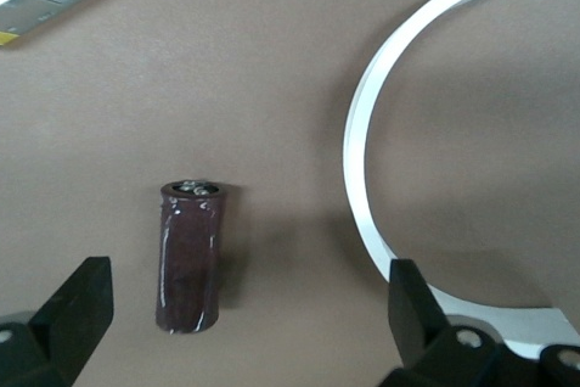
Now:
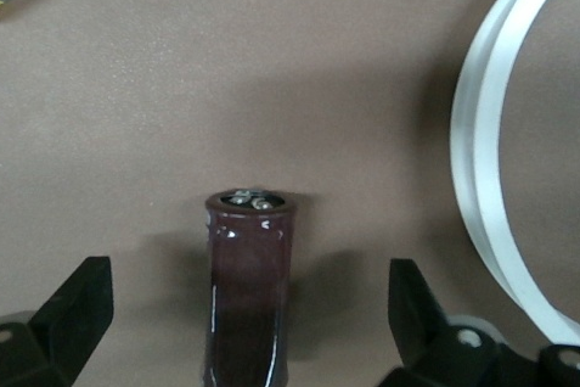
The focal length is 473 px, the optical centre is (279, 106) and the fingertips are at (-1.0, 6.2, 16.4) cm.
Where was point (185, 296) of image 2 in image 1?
[144, 257]
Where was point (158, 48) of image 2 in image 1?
[132, 73]
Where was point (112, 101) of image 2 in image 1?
[97, 112]
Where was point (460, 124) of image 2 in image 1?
[346, 140]
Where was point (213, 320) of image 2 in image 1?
[162, 275]
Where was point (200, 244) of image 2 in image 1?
[157, 219]
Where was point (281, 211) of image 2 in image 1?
[215, 196]
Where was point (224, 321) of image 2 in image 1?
[169, 276]
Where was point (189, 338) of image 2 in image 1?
[148, 291]
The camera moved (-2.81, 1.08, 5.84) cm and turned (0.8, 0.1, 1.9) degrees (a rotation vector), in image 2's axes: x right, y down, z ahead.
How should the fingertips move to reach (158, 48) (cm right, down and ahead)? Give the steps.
In image 1: (132, 73)
Lens distortion: small
Corrected for the turn = (132, 73) rotated by (-0.8, -0.1, -1.9) degrees = (130, 85)
Shift in y = 85 - 48 = 37 px
Pixels from centre = 85 - 106 = -21 px
Depth = (focal length · move down - pixels from centre · move ahead) / shift = (473 · 1.08 - (-21) · 5.84) / 37 = (510.84 - (-122.64)) / 37 = 633.48 / 37 = 17.1 cm
Right of the camera = (x - centre x) · depth / focal length = (158 - 279) · 17.1 / 473 = -4.4 cm
Down from the camera = (y - centre y) · depth / focal length = (48 - 106) · 17.1 / 473 = -2.1 cm
From the fingertips = (right, down, depth) - fingertips = (-4.4, -2.1, 17.1) - (-1.0, 6.2, 16.4) = (-3.4, -8.3, 0.7) cm
Between the fingers? no
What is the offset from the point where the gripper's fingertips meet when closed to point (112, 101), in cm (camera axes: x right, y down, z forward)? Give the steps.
In image 1: (97, 112)
Lens distortion: small
Corrected for the turn = (97, 112) rotated by (-0.8, -0.1, -1.9) degrees = (96, 125)
Shift in y = 125 - 101 = 24 px
Pixels from centre = 125 - 106 = 19 px
Depth = (focal length · move down - pixels from centre · move ahead) / shift = (473 · 1.08 - 19 · 5.84) / 24 = (510.84 - 110.96) / 24 = 399.88 / 24 = 16.7 cm
Right of the camera = (x - centre x) · depth / focal length = (112 - 279) · 16.7 / 473 = -5.9 cm
Down from the camera = (y - centre y) · depth / focal length = (101 - 106) · 16.7 / 473 = -0.2 cm
From the fingertips = (right, down, depth) - fingertips = (-5.9, -0.2, 16.7) - (-1.0, 6.2, 16.4) = (-4.9, -6.4, 0.3) cm
Between the fingers? no
